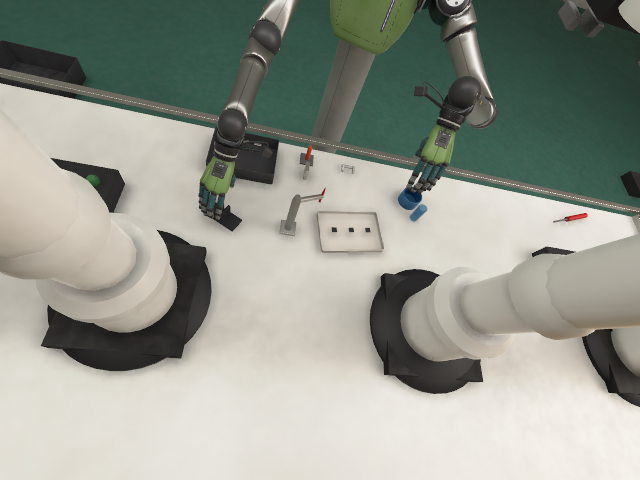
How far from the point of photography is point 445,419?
88.9 centimetres

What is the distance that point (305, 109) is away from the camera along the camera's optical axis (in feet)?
7.815

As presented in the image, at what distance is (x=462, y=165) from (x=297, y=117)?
4.450ft

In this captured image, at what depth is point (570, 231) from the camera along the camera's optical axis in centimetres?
134.8

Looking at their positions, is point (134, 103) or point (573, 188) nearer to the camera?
point (134, 103)

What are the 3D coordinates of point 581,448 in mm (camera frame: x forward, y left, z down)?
(946, -784, 625)

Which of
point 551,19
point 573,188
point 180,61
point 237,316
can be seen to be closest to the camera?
point 237,316

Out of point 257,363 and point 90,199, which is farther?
point 257,363

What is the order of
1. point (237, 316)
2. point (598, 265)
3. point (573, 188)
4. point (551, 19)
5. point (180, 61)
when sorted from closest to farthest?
point (598, 265) → point (237, 316) → point (180, 61) → point (573, 188) → point (551, 19)

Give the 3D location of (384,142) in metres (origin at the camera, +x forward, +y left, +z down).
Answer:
(2.428, -0.496, -0.751)

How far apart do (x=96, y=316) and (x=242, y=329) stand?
14.16 inches

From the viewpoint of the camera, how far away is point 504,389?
96.9 cm

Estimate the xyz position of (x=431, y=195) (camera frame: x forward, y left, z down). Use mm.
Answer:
(1248, -441, -176)

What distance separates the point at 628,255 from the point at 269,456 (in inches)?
31.69

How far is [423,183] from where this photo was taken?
0.823 meters

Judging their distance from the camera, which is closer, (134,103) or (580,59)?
(134,103)

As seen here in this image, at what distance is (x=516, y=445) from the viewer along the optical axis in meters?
0.904

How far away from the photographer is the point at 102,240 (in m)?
0.455

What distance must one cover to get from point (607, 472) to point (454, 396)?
0.511m

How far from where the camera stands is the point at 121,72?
83.63 inches

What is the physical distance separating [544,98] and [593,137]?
61.4 centimetres

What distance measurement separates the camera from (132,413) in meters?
0.730

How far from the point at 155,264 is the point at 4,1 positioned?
2.897 m
